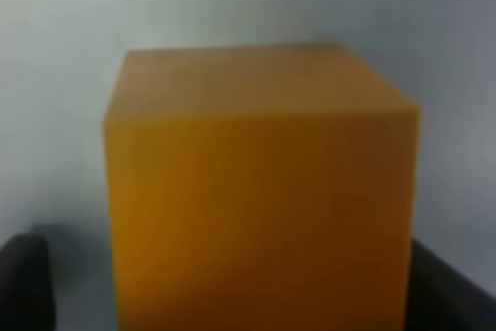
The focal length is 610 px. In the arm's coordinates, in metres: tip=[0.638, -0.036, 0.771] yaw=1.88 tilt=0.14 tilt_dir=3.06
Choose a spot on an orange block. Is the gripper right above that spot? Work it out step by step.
Orange block: pixel (261, 162)
Where the gripper would land: (190, 257)
Gap right in the picture ≈ 0.007 m
Gap up in the picture ≈ 0.030 m
Picture right, in the arm's axes = (cos(yaw), sin(yaw)) = (cos(1.88), sin(1.88)) = (-0.304, 0.953)
Picture up, in the arm's axes = (-sin(yaw), cos(yaw)) = (-0.953, -0.304)
Move = gap right * picture right + gap up * picture up = 0.007 * (-0.304, 0.953) + 0.030 * (-0.953, -0.304) = (-0.031, -0.002) m
New position = tip + move = (0.638, -0.036) + (-0.031, -0.002) = (0.607, -0.038) m
Length of the move = sqrt((-0.031)^2 + (-0.002)^2) = 0.031 m
Lined up (within 0.02 m)? 0.031 >= 0.02, so no
